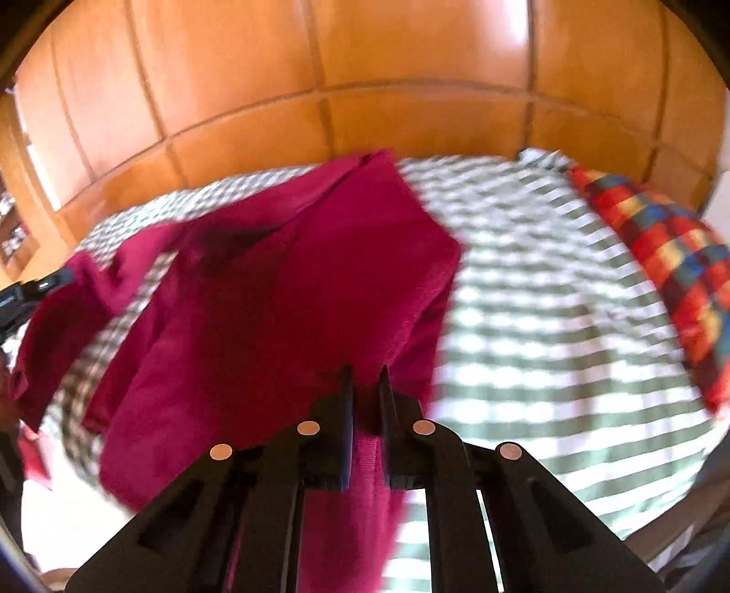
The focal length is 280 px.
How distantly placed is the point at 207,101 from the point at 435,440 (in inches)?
26.44

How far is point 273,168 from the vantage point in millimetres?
543

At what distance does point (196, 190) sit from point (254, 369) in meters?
0.505

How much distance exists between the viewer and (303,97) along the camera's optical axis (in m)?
0.421

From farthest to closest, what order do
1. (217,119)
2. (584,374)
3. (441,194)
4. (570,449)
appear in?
(217,119), (441,194), (584,374), (570,449)

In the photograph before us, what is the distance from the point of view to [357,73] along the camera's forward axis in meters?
0.379

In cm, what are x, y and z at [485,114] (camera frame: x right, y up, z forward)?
(23.4, 36.3, 40.9)

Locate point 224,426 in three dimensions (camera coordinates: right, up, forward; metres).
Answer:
(-0.085, -0.074, 0.147)

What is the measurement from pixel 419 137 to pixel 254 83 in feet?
1.129

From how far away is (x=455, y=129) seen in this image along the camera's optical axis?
0.446 metres

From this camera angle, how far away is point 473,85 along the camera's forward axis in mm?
366

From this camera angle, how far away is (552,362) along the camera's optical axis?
0.601 feet

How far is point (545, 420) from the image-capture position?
153 mm

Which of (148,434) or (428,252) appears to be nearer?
(148,434)

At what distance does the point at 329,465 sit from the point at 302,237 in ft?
0.700

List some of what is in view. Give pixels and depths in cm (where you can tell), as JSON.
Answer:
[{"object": "plaid pillow", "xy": [675, 265]}, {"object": "crimson garment", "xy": [283, 297], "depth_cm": 20.3}]

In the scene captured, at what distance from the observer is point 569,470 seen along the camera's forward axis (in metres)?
0.127

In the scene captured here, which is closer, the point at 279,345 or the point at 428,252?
the point at 279,345
